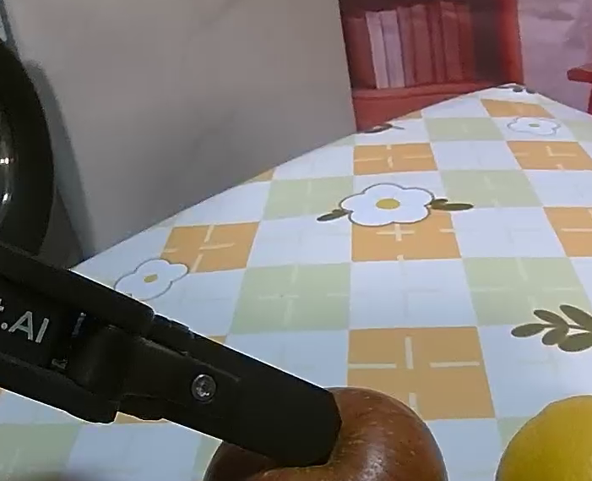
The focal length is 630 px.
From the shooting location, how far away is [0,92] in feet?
3.312

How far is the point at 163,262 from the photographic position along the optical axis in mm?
352

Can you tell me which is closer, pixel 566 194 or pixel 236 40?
pixel 566 194

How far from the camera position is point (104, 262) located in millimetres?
368

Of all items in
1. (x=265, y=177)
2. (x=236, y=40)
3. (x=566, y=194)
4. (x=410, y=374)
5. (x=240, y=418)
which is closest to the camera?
(x=240, y=418)

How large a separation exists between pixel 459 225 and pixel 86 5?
3.232 feet

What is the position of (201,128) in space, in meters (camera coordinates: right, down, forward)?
(-0.176, -0.215, 1.169)

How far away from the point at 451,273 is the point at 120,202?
1078mm

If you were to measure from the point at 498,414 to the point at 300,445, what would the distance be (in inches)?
4.83

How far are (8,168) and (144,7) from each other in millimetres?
375

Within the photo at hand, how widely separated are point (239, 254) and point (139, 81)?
895 millimetres

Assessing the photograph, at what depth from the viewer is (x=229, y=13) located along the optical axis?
3.478 feet

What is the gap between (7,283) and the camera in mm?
79

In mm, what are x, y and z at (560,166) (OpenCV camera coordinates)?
(173, -55, 392)

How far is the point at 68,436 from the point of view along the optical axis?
9.41 inches

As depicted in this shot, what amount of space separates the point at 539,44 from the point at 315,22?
0.436m

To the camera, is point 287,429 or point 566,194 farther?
point 566,194

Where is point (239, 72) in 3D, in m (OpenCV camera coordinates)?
(-0.102, -0.305, 1.106)

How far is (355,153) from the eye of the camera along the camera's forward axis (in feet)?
1.466

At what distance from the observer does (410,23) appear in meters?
0.729

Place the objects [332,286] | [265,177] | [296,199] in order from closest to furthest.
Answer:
1. [332,286]
2. [296,199]
3. [265,177]

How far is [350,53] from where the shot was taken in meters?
0.768

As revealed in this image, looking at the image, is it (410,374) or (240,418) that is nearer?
(240,418)
